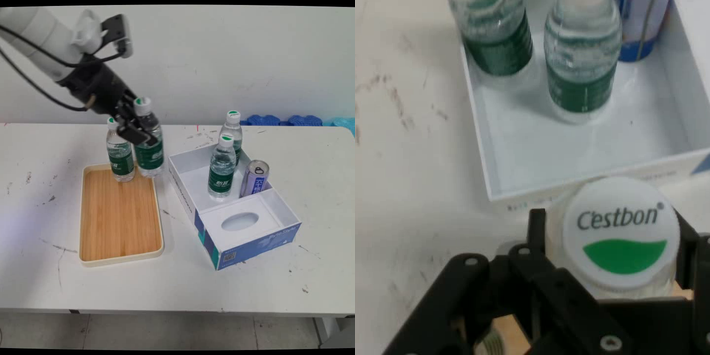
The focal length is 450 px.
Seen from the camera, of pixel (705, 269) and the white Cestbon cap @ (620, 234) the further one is the white Cestbon cap @ (620, 234).
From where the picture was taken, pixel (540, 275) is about 5 inches away.
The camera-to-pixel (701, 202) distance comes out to 17 inches.
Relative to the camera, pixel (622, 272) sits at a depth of 6 inches.
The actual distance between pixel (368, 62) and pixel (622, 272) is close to 17 inches.
